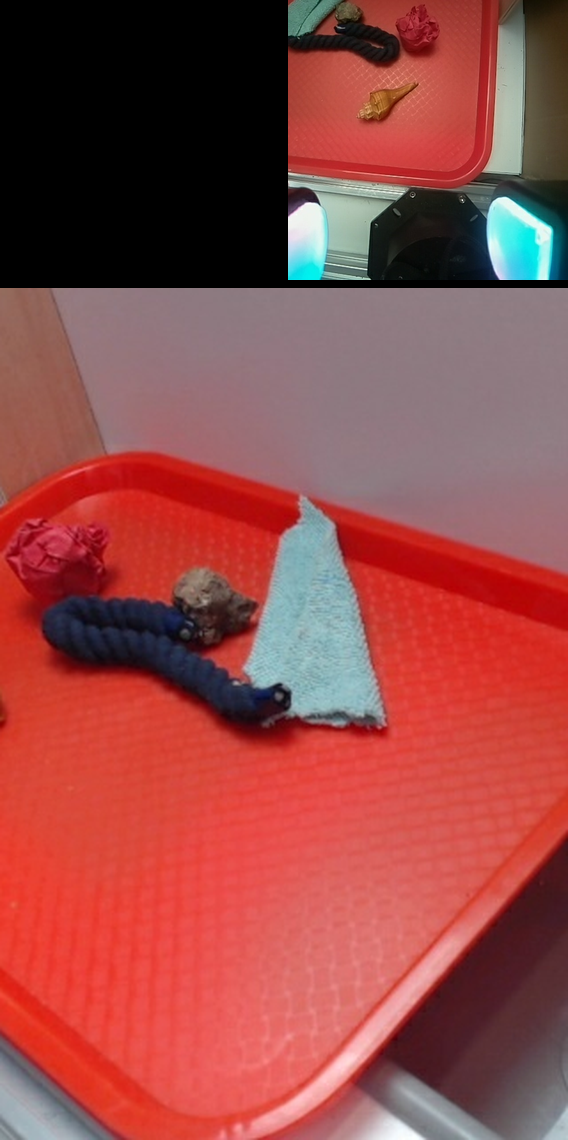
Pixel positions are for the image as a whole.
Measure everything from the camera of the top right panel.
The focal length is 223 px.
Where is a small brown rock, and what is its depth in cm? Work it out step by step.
Location: (349, 11)
Endpoints: (335, 13), (360, 10)
Size in pixels = sqrt((360 - 335)^2 + (13 - 10)^2) = 25 px
Physical size ≈ 3.3 cm
Depth = focal length * physical size / size in pixels = 223 * 3.3 / 25 = 29.4 cm
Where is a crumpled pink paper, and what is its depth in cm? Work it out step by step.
Location: (417, 27)
Endpoints: (401, 40), (432, 17)
Size in pixels = sqrt((432 - 401)^2 + (40 - 17)^2) = 39 px
Physical size ≈ 4.5 cm
Depth = focal length * physical size / size in pixels = 223 * 4.5 / 39 = 25.7 cm
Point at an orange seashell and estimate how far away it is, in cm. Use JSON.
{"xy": [386, 100], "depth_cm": 27.3}
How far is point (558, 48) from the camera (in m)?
0.236
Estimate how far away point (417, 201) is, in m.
0.267
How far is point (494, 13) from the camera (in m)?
0.292
